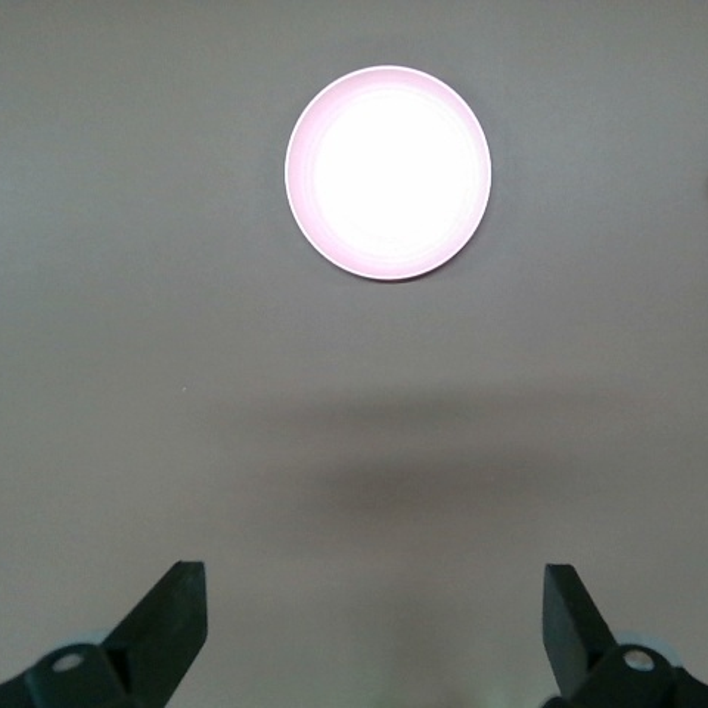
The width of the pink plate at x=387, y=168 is 19.6 cm.
